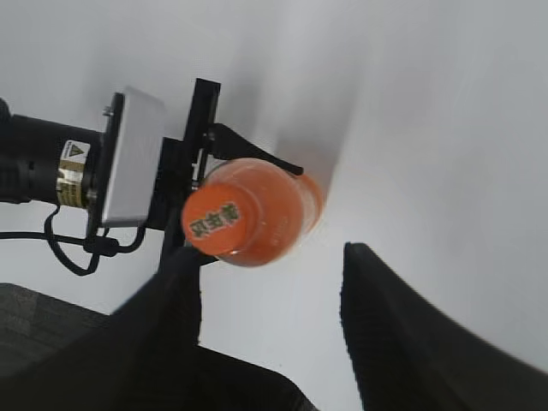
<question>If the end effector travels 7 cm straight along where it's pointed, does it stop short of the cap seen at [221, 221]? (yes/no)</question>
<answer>No</answer>
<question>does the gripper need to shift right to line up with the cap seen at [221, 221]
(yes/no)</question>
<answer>No</answer>
